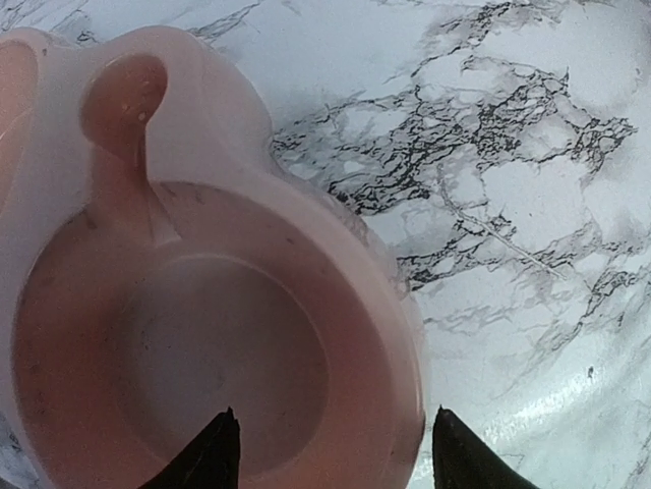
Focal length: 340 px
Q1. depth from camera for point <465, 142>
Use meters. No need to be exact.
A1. 0.14m.

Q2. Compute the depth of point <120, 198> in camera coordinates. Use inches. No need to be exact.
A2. 4in.

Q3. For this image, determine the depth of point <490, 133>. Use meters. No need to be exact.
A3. 0.14m.

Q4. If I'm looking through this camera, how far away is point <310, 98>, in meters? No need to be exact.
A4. 0.14m.

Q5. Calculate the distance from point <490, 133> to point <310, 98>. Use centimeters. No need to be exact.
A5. 8cm.

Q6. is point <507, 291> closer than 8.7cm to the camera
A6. No.

